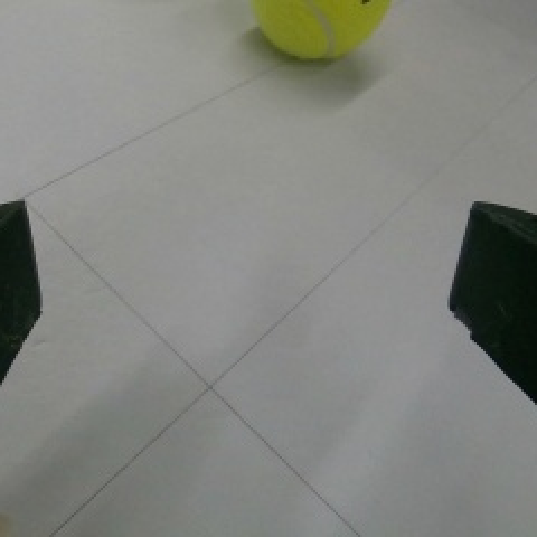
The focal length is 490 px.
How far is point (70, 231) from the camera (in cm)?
16.0
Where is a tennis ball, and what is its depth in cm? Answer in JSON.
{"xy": [314, 27], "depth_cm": 21.1}
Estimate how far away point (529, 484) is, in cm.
13.4
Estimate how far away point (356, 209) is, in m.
0.19
